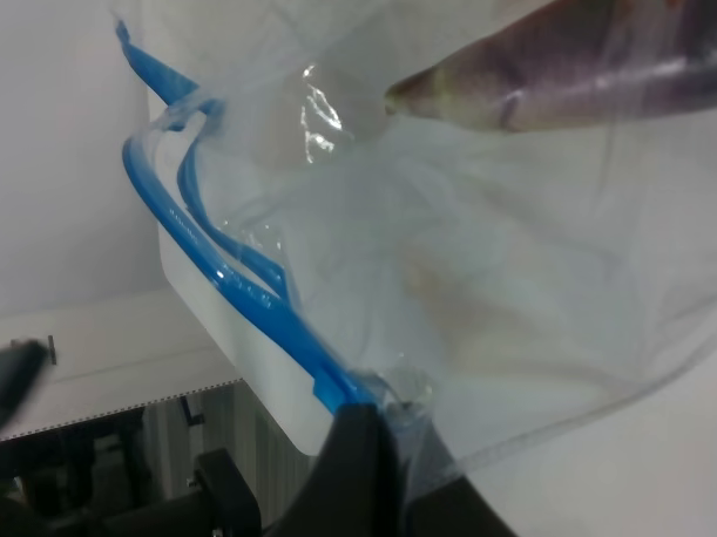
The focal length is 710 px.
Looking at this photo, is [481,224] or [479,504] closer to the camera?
[479,504]

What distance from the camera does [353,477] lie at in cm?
9.1

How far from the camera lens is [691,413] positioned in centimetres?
24.6

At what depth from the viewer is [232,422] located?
2900mm

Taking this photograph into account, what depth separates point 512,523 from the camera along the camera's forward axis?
0.34m

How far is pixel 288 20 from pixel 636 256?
0.29m

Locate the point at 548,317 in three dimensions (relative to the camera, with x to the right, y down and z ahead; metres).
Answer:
(0.078, 0.020, 0.293)

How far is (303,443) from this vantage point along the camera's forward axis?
56.1cm

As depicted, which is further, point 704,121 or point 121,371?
point 121,371

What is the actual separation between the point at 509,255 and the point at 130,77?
0.62 meters

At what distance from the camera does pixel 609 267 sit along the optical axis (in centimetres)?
26.6

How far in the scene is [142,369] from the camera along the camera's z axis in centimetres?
147.1

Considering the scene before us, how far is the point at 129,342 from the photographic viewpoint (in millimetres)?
1431

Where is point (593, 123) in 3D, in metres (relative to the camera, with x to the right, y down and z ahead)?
(0.086, -0.053, 0.263)

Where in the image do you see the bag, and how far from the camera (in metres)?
[487, 260], 0.321 metres

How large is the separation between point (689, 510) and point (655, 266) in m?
0.09

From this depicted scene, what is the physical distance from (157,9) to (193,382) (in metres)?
1.00

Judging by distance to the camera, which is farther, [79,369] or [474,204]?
[79,369]

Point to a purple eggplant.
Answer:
(590, 61)
